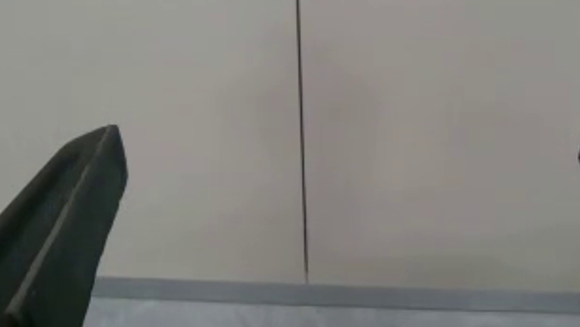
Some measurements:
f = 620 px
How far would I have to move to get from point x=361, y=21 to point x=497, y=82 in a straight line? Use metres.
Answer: 0.149 m
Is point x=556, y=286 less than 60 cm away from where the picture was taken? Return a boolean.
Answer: false
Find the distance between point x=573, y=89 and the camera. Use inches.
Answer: 23.4 in
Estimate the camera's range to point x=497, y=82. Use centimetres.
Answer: 59.6 cm
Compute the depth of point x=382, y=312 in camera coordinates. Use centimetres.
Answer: 87.2 cm
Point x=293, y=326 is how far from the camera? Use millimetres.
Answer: 864 mm
